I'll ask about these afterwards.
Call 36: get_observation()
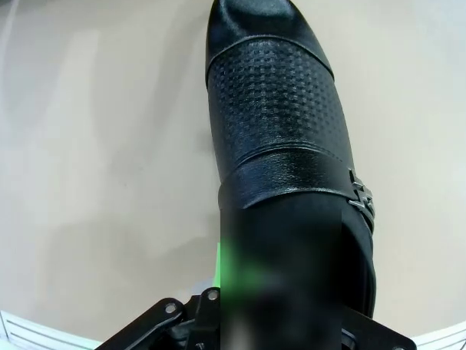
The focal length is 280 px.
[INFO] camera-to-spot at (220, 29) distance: 15.1 centimeters
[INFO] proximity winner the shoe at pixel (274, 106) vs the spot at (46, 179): the shoe at pixel (274, 106)
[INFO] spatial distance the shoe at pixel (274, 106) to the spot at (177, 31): 11.7 centimeters
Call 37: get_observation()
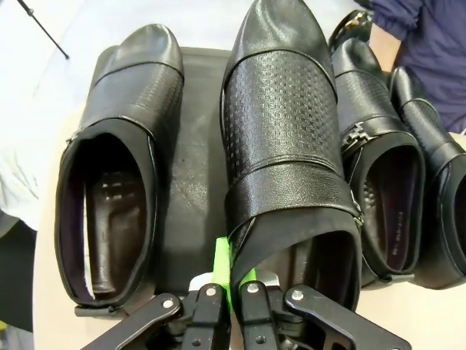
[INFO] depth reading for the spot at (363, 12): 159.3 centimeters
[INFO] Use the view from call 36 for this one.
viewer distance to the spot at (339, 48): 19.4 centimeters
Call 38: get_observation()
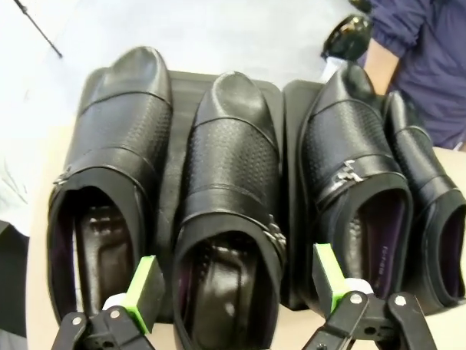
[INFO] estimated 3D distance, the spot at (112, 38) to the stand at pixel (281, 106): 184.2 centimeters
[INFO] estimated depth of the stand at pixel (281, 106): 28.3 centimeters
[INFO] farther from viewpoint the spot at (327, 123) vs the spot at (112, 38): the spot at (112, 38)
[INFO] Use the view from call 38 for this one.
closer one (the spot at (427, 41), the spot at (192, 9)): the spot at (427, 41)
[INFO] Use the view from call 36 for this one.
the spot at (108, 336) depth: 20.5 centimeters
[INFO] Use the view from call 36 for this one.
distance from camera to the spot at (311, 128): 12.4 centimeters
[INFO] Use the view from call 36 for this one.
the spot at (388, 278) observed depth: 20.8 centimeters
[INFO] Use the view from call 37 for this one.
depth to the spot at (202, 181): 25.3 centimeters
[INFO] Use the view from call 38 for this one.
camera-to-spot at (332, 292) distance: 10.0 centimeters
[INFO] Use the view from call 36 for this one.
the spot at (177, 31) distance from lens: 19.0 centimeters
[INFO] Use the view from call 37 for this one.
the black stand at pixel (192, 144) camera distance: 25.7 centimeters
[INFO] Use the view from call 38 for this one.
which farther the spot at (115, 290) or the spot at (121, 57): the spot at (121, 57)
